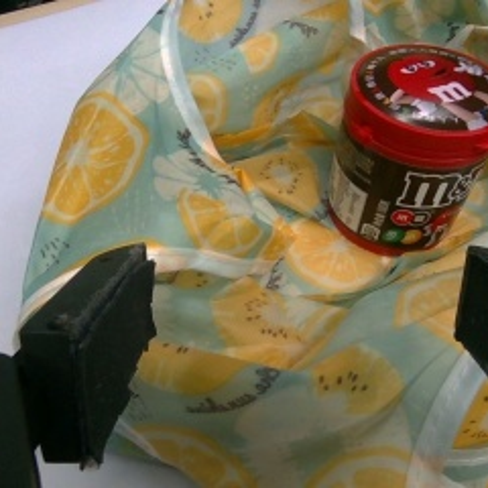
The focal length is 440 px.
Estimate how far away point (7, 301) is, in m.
0.196
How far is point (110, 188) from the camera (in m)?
0.146
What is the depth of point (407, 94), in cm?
16.7
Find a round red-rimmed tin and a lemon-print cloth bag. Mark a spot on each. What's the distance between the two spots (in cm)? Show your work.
Round red-rimmed tin: pixel (430, 106), depth ≈ 16.3 cm
Lemon-print cloth bag: pixel (303, 367), depth ≈ 11.0 cm
Offset in the image plane ≈ 9.6 cm
Depth offset = 16.3 - 11.0 = 5.3 cm
Straight-line distance = sqrt(offset in the image plane^2 + depth offset^2) = sqrt(9.6^2 + 5.3^2) = 11.0 cm
